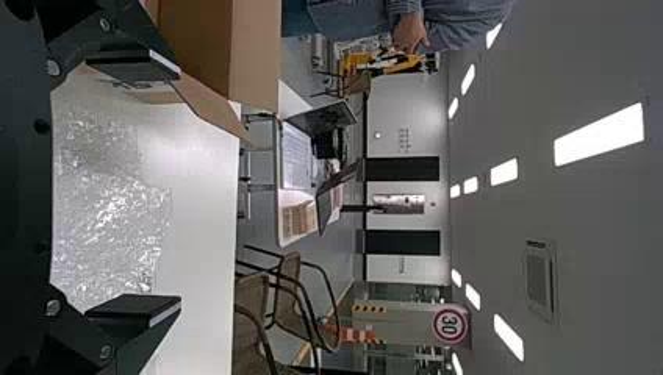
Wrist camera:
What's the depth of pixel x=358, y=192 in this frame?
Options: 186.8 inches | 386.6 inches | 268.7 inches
386.6 inches
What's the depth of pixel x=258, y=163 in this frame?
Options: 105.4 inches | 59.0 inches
105.4 inches
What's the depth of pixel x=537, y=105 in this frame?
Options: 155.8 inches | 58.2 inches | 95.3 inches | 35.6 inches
155.8 inches
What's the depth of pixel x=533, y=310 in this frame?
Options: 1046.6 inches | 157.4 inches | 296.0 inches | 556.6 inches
157.4 inches
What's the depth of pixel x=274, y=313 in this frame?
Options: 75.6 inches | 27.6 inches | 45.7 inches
75.6 inches
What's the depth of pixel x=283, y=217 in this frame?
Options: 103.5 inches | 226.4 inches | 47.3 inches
47.3 inches
